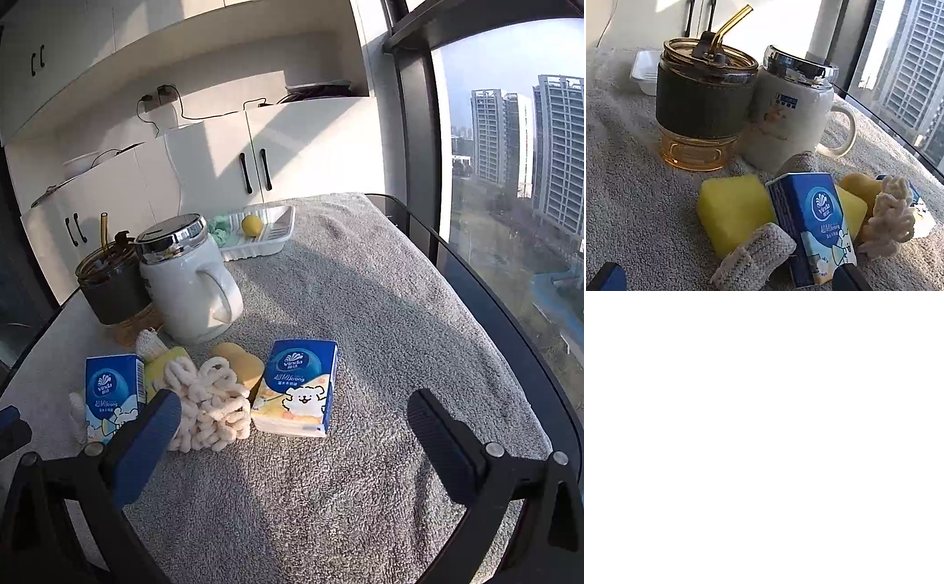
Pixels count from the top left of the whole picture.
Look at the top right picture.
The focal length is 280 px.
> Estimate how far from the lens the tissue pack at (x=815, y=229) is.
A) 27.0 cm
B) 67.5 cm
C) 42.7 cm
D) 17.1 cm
D)
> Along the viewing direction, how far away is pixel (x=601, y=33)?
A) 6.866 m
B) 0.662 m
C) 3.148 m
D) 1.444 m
B)
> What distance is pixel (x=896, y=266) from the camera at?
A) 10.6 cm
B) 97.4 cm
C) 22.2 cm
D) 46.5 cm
C)
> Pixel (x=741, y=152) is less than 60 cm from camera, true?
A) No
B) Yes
B)
